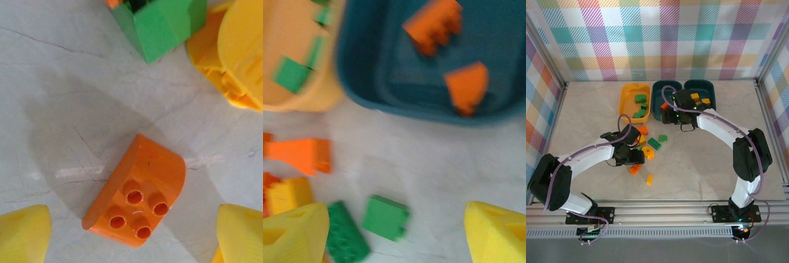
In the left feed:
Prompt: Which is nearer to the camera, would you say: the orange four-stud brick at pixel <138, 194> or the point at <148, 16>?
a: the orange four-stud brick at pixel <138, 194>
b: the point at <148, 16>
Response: b

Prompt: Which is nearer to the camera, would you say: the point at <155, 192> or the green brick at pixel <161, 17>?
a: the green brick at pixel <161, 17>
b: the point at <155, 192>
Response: a

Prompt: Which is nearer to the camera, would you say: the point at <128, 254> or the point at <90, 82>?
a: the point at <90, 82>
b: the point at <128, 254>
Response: a

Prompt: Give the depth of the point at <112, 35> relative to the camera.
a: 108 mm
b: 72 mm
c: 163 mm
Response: a

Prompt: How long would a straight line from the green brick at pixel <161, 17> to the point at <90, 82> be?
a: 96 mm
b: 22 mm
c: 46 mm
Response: c

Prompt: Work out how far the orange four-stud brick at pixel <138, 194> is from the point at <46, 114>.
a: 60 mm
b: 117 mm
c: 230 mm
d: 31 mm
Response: a

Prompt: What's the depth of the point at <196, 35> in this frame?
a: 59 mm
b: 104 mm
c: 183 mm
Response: b

